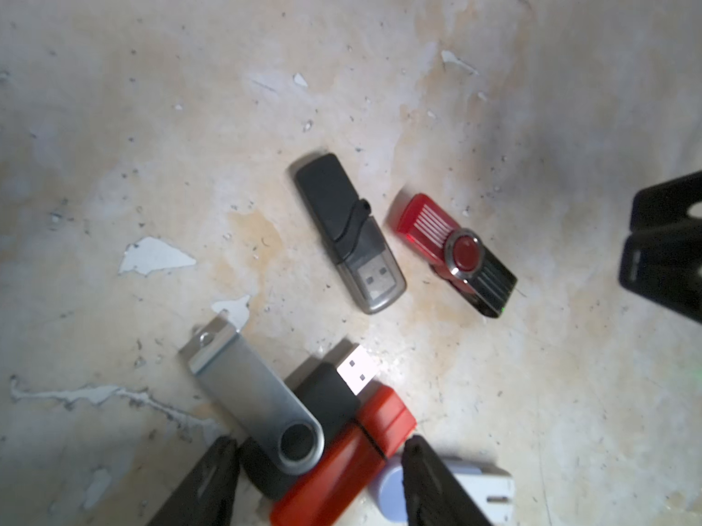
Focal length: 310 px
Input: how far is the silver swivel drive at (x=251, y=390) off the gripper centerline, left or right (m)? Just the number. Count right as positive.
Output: -0.023
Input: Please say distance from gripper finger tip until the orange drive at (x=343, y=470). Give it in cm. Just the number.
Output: 0.9
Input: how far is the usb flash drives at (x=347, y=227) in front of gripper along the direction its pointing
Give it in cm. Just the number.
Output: 4.0
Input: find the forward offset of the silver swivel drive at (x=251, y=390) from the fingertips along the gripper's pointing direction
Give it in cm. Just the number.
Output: 0.6
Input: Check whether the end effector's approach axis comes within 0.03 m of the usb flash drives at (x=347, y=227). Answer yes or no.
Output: No
